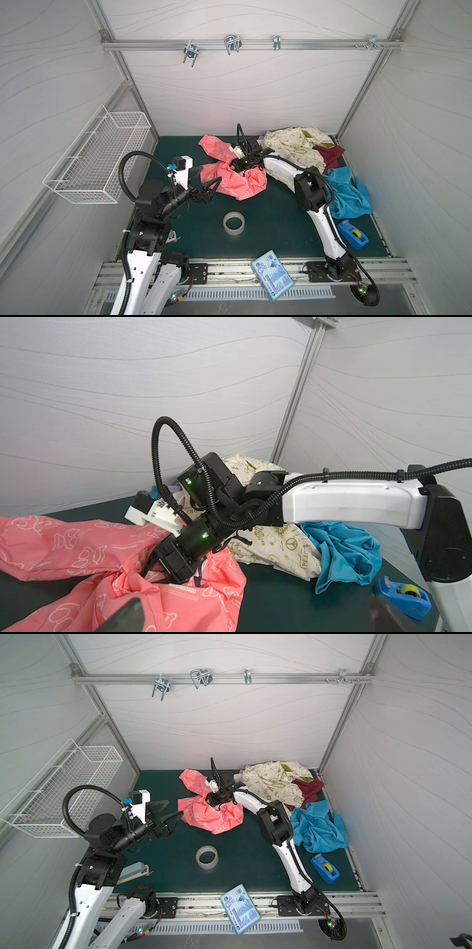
### How far up or down in the gripper frame must the TCP shift to be aligned with the cloth at [179, 625]? Give it in mm.
down: 189 millimetres

### Determine the left-right offset of the cloth at [179, 625] from the fingertips. Give it in mm.
left: 94 millimetres

### How far is it, along the gripper's heading, from the fingertips to the cloth at [179, 625]? Give it in mm.
approx. 124 millimetres

